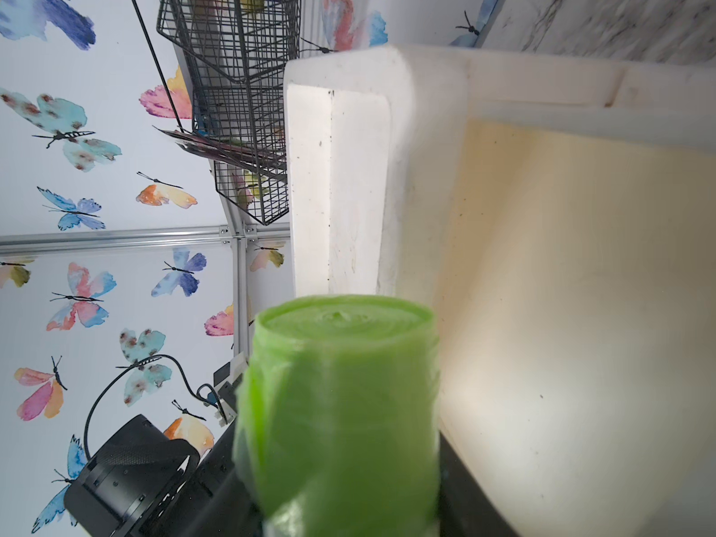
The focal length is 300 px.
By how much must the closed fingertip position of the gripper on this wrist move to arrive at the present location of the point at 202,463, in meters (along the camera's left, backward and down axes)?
(0.127, -0.152, 0.104)

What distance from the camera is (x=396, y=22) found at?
43.5cm

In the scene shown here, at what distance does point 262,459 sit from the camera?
68mm

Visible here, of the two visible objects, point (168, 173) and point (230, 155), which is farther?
point (168, 173)

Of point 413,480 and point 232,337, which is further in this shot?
point 232,337

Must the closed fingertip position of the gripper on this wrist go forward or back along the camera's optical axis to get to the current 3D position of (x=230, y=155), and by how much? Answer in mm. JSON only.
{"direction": "forward", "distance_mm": 278}

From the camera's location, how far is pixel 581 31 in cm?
29.9

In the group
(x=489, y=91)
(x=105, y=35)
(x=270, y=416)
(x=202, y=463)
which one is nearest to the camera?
(x=270, y=416)

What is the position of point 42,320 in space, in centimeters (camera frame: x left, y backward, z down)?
(67.5, -60.2, 10.4)

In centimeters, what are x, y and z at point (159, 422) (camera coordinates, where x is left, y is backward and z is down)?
(41.0, -59.4, 29.4)

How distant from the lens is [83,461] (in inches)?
21.48

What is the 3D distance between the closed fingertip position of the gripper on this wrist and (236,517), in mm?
41

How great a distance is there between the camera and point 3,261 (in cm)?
61.8

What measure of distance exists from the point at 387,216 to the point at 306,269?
0.698 feet

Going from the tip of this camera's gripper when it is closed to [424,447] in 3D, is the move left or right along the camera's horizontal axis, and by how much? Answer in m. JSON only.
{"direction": "right", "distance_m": 0.021}

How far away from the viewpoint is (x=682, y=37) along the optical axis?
0.233 metres

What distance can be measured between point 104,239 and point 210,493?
663mm

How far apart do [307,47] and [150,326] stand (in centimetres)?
61.4

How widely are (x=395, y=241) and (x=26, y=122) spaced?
622mm

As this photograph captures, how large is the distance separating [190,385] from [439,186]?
27.50 inches

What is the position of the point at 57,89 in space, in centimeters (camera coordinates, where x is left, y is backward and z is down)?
(41.9, -39.1, -23.1)

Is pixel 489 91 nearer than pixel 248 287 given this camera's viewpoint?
Yes

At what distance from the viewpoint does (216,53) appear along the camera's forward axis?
1.205 feet

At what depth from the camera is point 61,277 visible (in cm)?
63.5

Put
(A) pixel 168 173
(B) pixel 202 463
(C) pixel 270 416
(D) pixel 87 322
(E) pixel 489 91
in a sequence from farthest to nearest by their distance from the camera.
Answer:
(D) pixel 87 322, (A) pixel 168 173, (B) pixel 202 463, (E) pixel 489 91, (C) pixel 270 416

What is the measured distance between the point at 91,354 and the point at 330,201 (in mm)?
670

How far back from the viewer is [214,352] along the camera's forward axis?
659 mm
